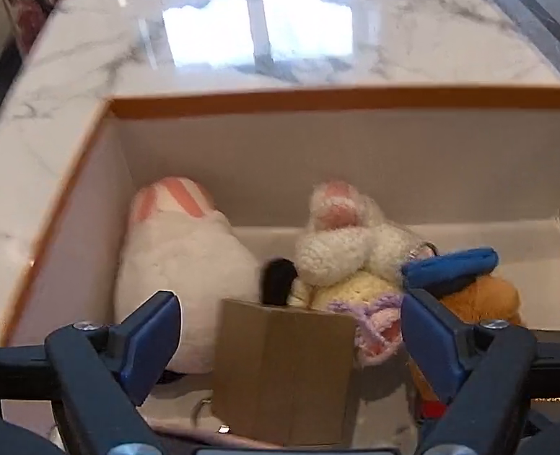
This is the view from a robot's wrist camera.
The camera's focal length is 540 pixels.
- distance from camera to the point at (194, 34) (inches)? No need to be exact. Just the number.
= 21
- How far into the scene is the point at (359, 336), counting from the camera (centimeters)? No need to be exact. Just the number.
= 22
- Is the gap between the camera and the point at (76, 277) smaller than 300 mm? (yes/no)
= Yes.
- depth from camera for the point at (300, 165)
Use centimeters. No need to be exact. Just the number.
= 28
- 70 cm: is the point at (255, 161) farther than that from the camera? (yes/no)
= No.
